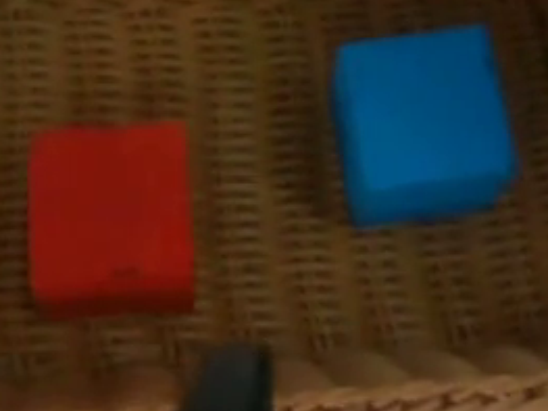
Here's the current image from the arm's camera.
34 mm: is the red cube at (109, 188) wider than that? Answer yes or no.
Yes
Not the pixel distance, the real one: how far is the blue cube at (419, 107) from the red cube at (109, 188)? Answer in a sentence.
As the crow flies, the blue cube at (419, 107) to the red cube at (109, 188) is 101 mm.
